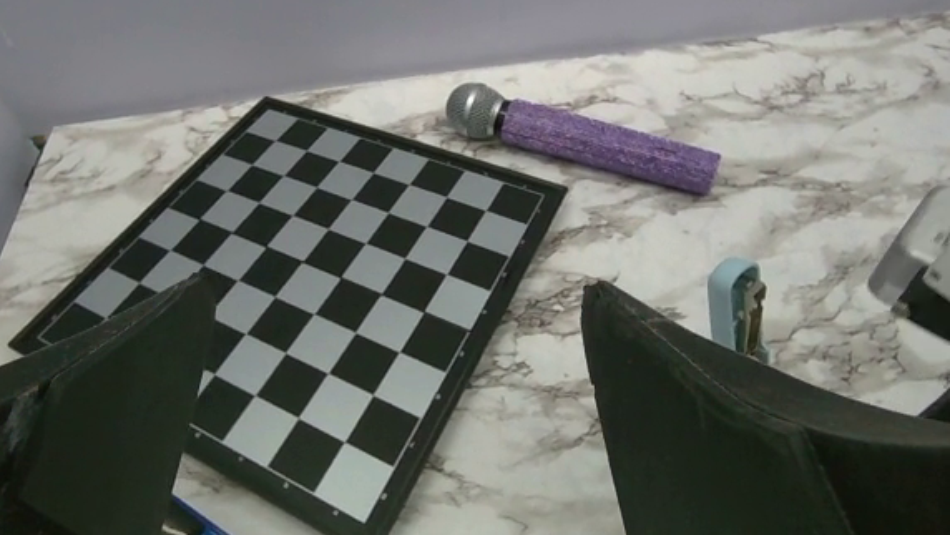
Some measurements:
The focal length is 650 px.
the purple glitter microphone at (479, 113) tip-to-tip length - 238 mm
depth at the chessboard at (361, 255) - 507 mm
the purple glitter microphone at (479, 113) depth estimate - 585 mm
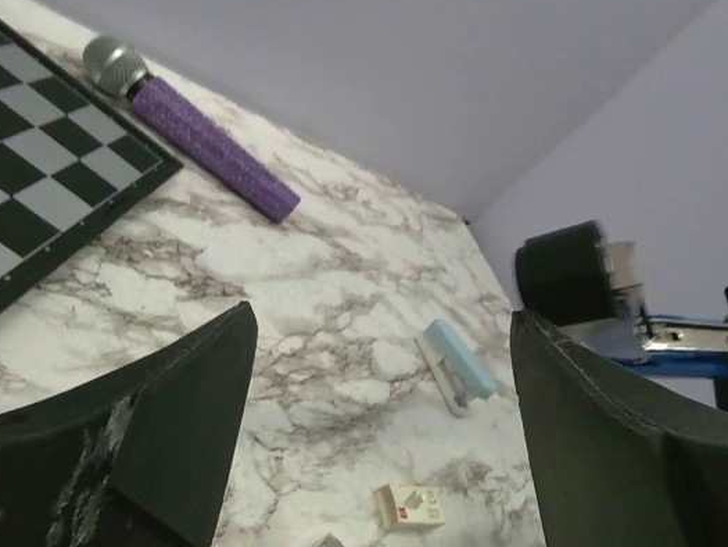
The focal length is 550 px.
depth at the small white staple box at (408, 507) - 422 mm
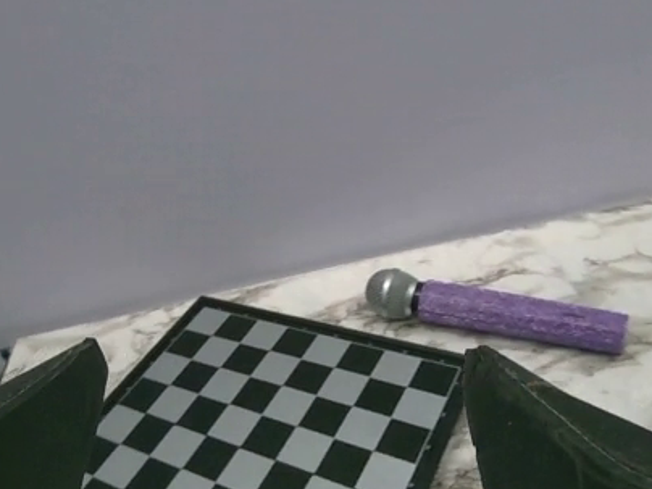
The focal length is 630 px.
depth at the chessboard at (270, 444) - 526 mm
